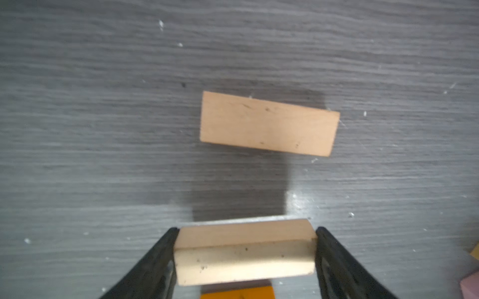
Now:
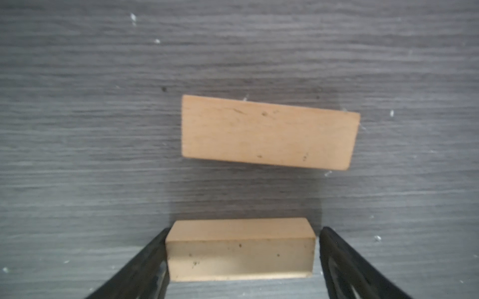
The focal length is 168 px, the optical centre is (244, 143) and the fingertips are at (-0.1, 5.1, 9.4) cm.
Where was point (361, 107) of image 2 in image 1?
[341, 108]
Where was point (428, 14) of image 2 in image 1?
[394, 38]
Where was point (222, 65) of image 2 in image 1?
[233, 68]
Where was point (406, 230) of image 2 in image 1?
[373, 208]
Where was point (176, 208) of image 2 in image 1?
[188, 187]
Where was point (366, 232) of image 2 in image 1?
[342, 209]
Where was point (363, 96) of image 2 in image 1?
[343, 99]
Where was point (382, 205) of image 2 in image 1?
[355, 187]
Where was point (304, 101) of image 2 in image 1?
[298, 100]
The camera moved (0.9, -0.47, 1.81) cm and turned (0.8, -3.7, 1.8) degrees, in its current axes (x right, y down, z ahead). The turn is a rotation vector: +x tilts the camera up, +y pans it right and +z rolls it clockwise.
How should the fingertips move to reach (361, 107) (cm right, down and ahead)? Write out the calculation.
In image 1: (341, 108)
Lens distortion: small
Without the rotation = (341, 108) rotated by (-0.8, 3.7, -1.8) degrees = (355, 106)
Shift in x = 355 - 361 = -6 px, too small to triangulate
Depth: about 8.4 cm
Right of the camera = (x - centre x) * depth / focal length = (361 - 244) * 8.4 / 168 = 5.9 cm
Down from the camera = (y - centre y) * depth / focal length = (107 - 143) * 8.4 / 168 = -1.8 cm
From the fingertips = (right, down, depth) - fingertips = (5.9, -1.8, 8.4) - (-0.1, 5.1, 9.4) = (6.0, -6.9, -1.0) cm
Between the fingers? no
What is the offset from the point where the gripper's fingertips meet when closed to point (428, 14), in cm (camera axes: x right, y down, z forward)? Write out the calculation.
In image 1: (394, 38)
Lens distortion: small
Without the rotation = (394, 38) rotated by (-0.8, 3.7, -1.8) degrees = (410, 30)
Shift in x = 410 - 428 = -18 px
Pixels from centre = 410 - 244 = 166 px
Depth = (focal length * move right - pixels from centre * move ahead) / shift = (168 * 0.9 - 166 * 1.81) / (-18) = (151.2 - 300.46) / (-18) = -149.26 / (-18) = 8.3 cm
Right of the camera: about 9.2 cm
Down from the camera: about -6.0 cm
From the fingertips = (right, down, depth) - fingertips = (9.2, -6.0, 8.3) - (-0.1, 5.1, 9.4) = (9.3, -11.1, -1.1) cm
Between the fingers? no
